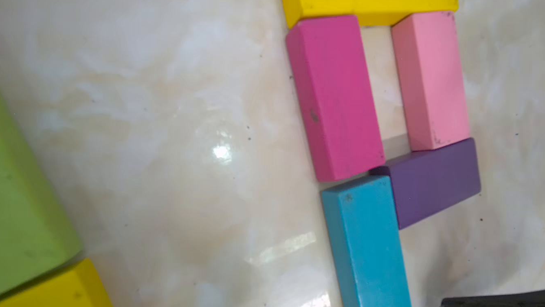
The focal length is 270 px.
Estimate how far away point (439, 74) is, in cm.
13.2
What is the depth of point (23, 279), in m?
0.072
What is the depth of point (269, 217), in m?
0.115
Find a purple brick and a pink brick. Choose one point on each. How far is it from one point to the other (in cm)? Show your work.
Purple brick: pixel (434, 178), depth ≈ 13.2 cm
Pink brick: pixel (323, 40), depth ≈ 10.6 cm
Gap across the image ≈ 7.5 cm
Depth gap = 13.2 − 10.6 = 2.6 cm
Distance = √(gap across the image² + depth gap²) = √(7.5² + 2.6²) = 7.9 cm
